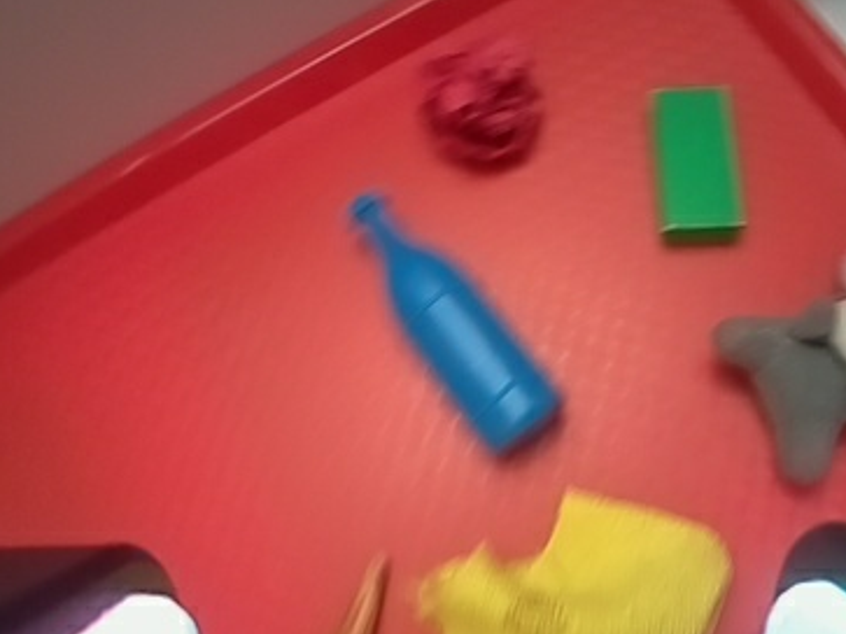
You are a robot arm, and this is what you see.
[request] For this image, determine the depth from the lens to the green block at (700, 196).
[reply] 0.290 m.
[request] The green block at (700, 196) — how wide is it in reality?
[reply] Best guess: 0.031 m.
